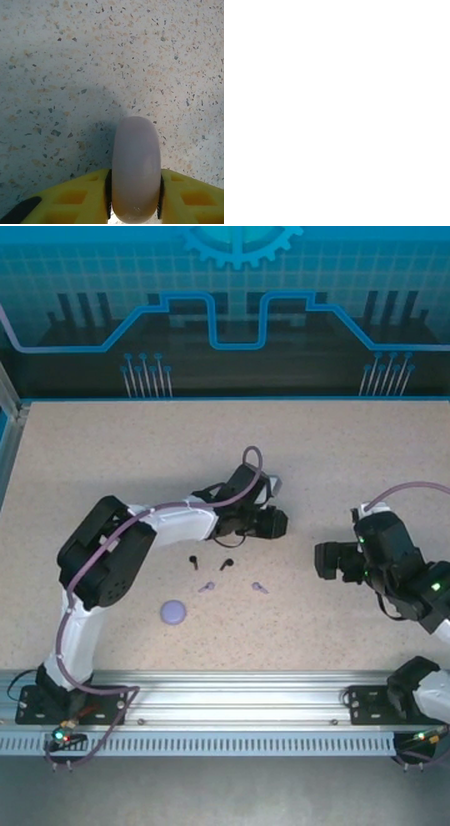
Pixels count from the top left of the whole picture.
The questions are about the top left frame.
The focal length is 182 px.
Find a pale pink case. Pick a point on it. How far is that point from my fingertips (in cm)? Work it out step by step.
Where the fingertips would meet: at (133, 178), depth ≈ 9.3 cm
Pale pink case: at (136, 154), depth ≈ 7.7 cm
Ahead = object depth - fingertip depth = 7.7 - 9.3 = -1.6 cm
Right of the fingertips ≈ 0.1 cm
Down from the fingertips ≈ -1.6 cm
Distance = sqrt(ahead^2 + right^2 + down^2) = sqrt((-1.6)^2 + 0.1^2 + (-1.6)^2) = 2.3 cm
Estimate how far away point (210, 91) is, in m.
0.156
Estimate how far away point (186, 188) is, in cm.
7.1
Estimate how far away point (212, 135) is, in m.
0.153
